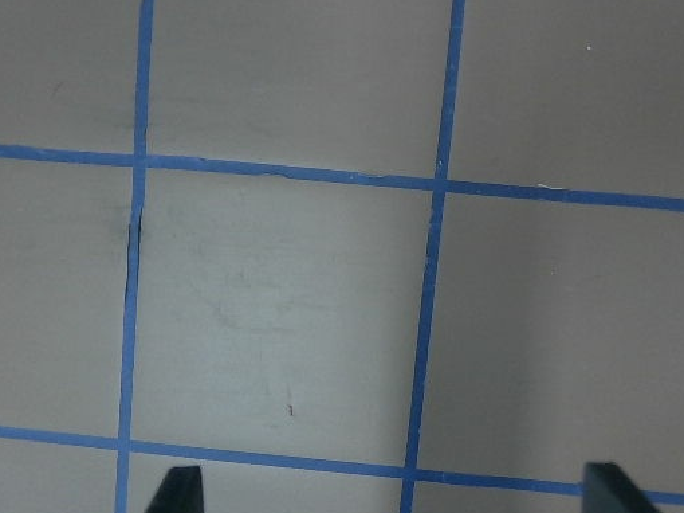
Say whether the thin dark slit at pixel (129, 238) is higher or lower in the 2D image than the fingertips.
higher

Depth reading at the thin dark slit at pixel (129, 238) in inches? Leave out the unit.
19.9

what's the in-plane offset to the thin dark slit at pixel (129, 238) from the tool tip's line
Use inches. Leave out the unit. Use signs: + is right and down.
[-7.3, -1.4]

